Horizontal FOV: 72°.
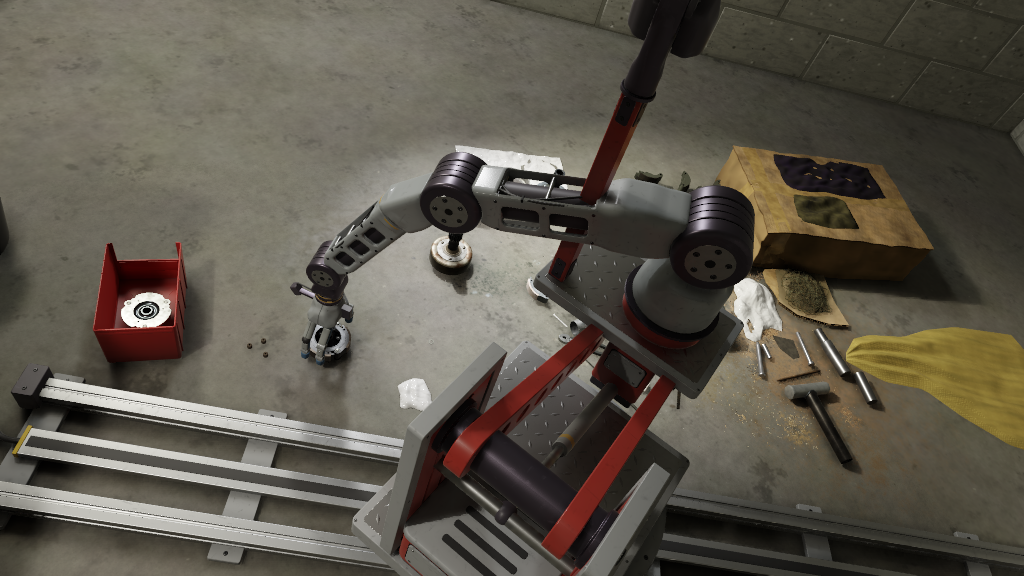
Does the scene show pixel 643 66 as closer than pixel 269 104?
Yes

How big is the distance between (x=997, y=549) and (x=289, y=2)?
2.653m

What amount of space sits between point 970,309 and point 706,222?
1696mm

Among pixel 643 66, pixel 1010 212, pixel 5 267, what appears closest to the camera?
pixel 643 66

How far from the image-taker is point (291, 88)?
2189 mm

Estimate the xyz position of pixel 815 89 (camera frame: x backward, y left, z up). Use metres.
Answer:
(-2.947, -1.273, 0.833)

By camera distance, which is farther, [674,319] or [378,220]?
[378,220]

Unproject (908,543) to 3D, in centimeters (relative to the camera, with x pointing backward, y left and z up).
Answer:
(-161.1, -90.9, -58.6)

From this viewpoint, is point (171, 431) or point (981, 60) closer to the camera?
point (171, 431)

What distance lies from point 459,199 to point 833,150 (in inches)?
81.06

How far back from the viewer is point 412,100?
7.505ft

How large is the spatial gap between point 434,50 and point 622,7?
2.666ft

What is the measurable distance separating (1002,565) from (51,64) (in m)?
2.822

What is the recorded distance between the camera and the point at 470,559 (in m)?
1.004

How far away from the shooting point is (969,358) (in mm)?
2103

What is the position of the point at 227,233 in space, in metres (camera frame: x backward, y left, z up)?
(-1.778, 0.720, 0.138)

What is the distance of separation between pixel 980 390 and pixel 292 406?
6.232 feet

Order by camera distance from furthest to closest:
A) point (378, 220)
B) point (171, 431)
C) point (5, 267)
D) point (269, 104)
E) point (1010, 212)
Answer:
point (1010, 212) → point (269, 104) → point (5, 267) → point (171, 431) → point (378, 220)

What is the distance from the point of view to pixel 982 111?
118.66 inches

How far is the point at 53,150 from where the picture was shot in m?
1.820

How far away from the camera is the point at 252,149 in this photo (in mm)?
1984

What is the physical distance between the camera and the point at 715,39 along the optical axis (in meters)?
2.855

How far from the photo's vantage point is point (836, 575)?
153.2 centimetres
